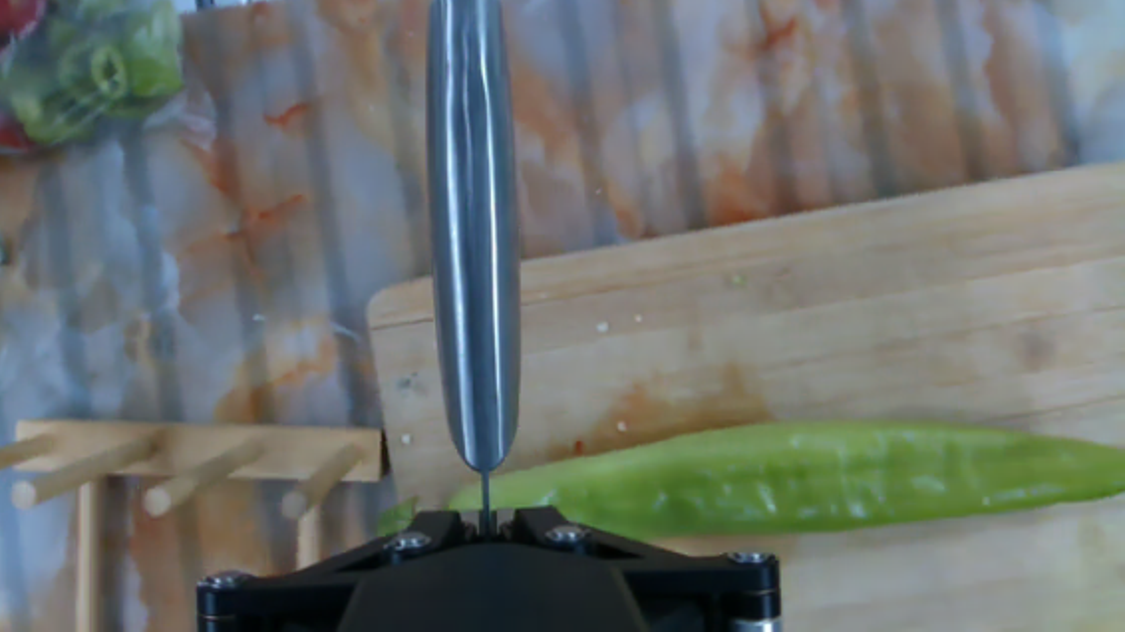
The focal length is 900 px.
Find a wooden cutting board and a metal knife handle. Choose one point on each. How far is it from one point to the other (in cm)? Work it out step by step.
Wooden cutting board: pixel (923, 305), depth ≈ 37.0 cm
Metal knife handle: pixel (470, 82), depth ≈ 15.4 cm
Offset in the image plane ≈ 18.4 cm
Depth offset = 37.0 − 15.4 = 21.6 cm
Distance = √(offset in the image plane² + depth offset²) = √(18.4² + 21.6²) = 28.4 cm
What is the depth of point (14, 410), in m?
0.404
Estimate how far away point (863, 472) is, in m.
0.344
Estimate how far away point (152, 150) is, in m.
0.405
